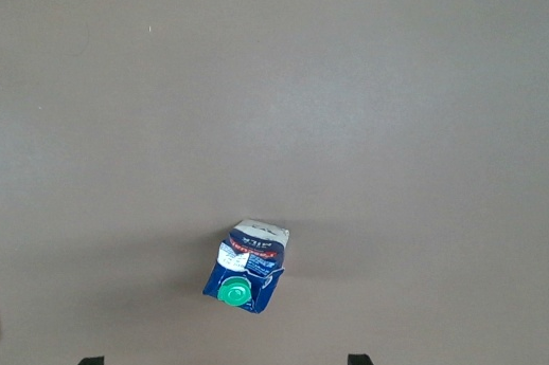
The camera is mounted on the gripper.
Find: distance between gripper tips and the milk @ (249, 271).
About 10.5in from the milk @ (249, 271).

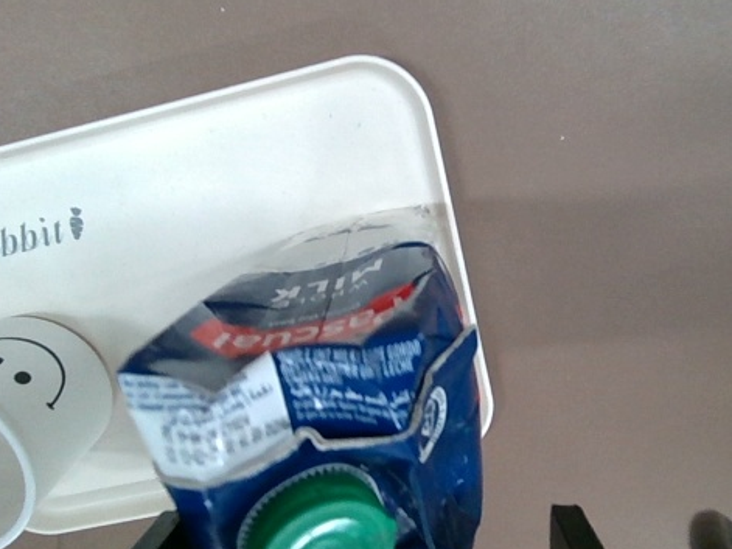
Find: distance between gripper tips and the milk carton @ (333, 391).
About 2.3in from the milk carton @ (333, 391).

